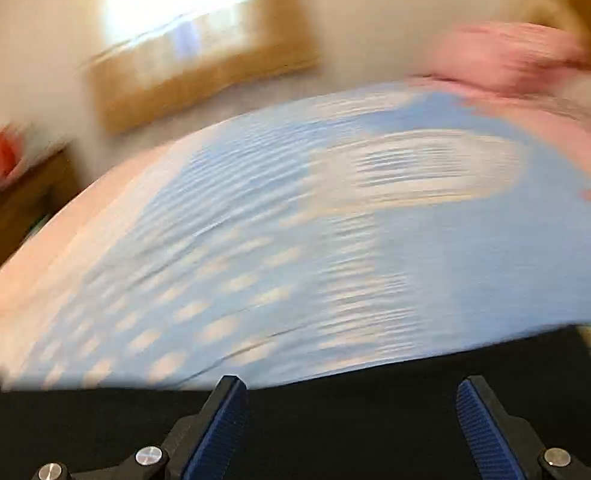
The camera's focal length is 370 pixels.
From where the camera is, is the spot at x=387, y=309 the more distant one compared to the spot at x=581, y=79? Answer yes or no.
no

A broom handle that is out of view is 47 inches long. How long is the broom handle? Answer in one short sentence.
The broom handle is 47 inches long.

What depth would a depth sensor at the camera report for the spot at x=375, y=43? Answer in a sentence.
From where the picture was taken, the spot at x=375, y=43 is about 203.1 centimeters away.

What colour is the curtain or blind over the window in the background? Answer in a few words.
Yellowish tan

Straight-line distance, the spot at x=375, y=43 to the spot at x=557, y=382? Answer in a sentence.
Measured point to point, the spot at x=375, y=43 and the spot at x=557, y=382 are 231.2 centimeters apart.

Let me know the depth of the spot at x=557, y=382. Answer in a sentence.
Seen from the camera, the spot at x=557, y=382 lies at a depth of 15.2 centimeters.

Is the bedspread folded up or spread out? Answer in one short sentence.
The bedspread is spread out over the bed.

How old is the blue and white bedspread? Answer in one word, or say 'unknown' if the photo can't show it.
Unknown

